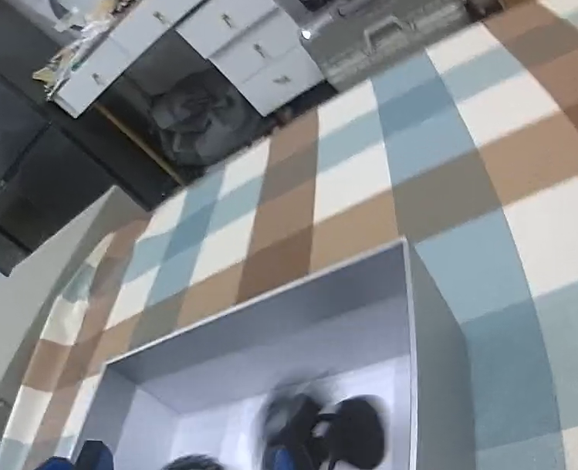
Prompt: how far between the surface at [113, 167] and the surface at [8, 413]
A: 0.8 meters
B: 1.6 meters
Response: B

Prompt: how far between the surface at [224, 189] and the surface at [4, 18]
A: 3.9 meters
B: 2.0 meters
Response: B

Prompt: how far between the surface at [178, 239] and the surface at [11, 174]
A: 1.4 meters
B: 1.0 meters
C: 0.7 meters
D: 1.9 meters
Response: D

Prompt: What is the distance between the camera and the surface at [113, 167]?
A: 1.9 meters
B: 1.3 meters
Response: A

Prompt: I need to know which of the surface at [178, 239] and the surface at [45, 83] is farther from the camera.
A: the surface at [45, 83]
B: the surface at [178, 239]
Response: A

